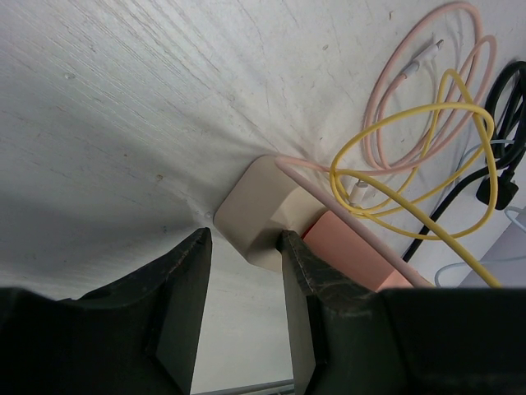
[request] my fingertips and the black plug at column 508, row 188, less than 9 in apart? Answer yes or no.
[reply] no
